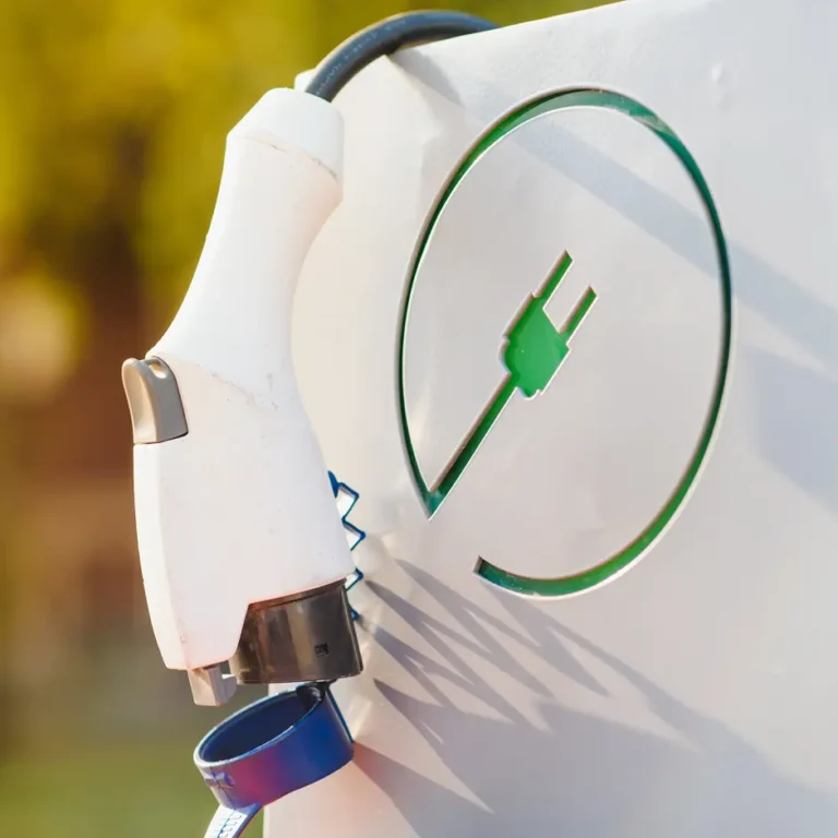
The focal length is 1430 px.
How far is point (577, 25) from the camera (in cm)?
50.2
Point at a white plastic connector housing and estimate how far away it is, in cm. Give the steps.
Position in the image: (243, 399)
Edge pixels: (208, 661), (283, 90)
Size in pixels = sqrt((283 - 208)^2 + (661 - 90)^2) = 576 px
True size ≈ 20.5 cm
Distance from the camera = focal length * true size / size in pixels = 1430 * 20.5 / 576 = 50.9 cm
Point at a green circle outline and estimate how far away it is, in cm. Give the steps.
Position in the image: (725, 358)
Edge pixels: (572, 594), (576, 87)
Size in pixels = sqrt((576 - 572)^2 + (594 - 87)^2) = 507 px
True size ≈ 17.6 cm
Distance from the camera = focal length * true size / size in pixels = 1430 * 17.6 / 507 = 49.6 cm
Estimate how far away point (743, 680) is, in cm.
45.6
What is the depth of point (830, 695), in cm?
44.3
